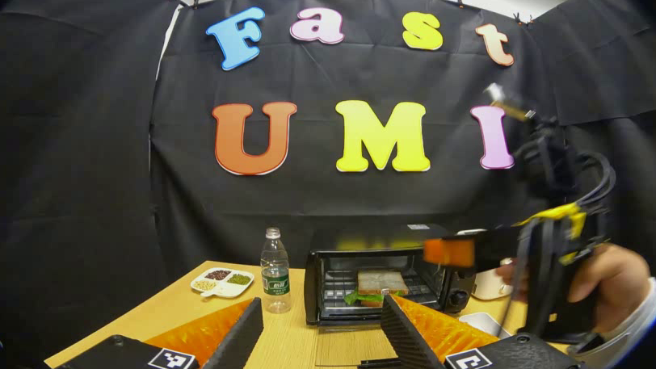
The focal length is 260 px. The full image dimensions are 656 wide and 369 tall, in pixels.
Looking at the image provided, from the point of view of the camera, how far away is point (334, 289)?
20.79 inches

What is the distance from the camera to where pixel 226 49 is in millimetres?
837

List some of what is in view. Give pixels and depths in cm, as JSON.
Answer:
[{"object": "black electric oven", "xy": [362, 241], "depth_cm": 48.8}]

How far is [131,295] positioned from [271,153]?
0.776 metres

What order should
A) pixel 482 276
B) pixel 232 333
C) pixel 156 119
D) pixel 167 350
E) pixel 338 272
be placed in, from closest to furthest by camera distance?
pixel 167 350
pixel 232 333
pixel 482 276
pixel 338 272
pixel 156 119

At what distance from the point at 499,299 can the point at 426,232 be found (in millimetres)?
282

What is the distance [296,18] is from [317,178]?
2.499 ft

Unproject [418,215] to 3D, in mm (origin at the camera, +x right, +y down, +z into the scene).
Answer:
(317, 121, 854)

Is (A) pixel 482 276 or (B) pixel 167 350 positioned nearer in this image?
(B) pixel 167 350

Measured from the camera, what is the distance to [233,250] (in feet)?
2.799

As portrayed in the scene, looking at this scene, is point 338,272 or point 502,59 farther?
point 502,59

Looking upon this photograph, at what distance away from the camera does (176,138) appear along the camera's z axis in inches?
32.47

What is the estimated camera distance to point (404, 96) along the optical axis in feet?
2.910

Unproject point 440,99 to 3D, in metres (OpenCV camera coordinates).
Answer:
(0.435, -0.373, 0.881)

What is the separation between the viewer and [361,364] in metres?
0.292

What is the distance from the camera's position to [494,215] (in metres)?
0.826

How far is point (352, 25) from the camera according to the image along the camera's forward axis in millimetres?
875

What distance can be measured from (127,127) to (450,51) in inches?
51.58
